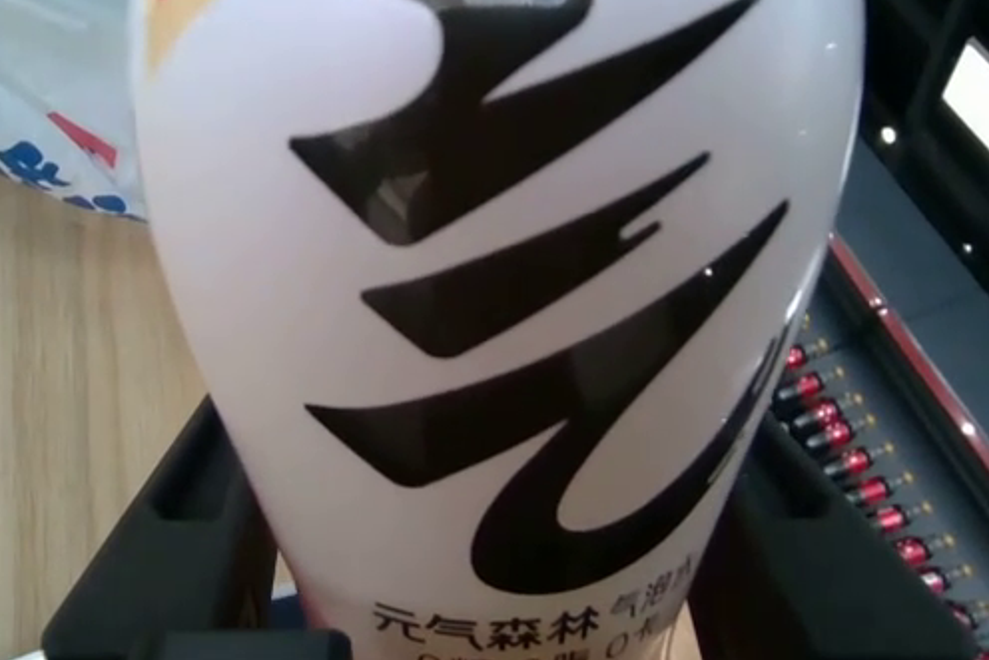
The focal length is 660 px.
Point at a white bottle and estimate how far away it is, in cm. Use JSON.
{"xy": [491, 186], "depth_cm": 5.0}
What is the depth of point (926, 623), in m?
0.066
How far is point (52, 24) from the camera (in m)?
0.178
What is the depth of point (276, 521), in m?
0.078
